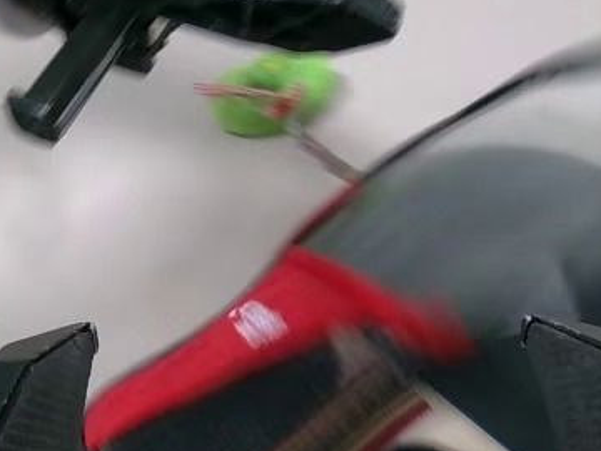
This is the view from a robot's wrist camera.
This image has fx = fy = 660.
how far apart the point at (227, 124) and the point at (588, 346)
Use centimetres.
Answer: Straight-line distance, the point at (227, 124) to the point at (588, 346): 29.5 cm.
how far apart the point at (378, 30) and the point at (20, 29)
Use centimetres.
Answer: Straight-line distance, the point at (378, 30) to the point at (20, 29): 11.2 cm.
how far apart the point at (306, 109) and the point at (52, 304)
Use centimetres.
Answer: Straight-line distance, the point at (306, 109) to the point at (52, 304): 17.5 cm.
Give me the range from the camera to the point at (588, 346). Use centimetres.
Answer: Along the camera's viewing axis, the point at (588, 346) is 9.1 cm out.
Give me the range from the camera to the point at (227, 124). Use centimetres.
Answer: Along the camera's viewing axis, the point at (227, 124) is 36.7 cm out.
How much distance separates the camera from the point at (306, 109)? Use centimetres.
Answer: The distance between the lens and the point at (306, 109) is 37.8 cm.
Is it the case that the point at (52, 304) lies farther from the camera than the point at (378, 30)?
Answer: yes
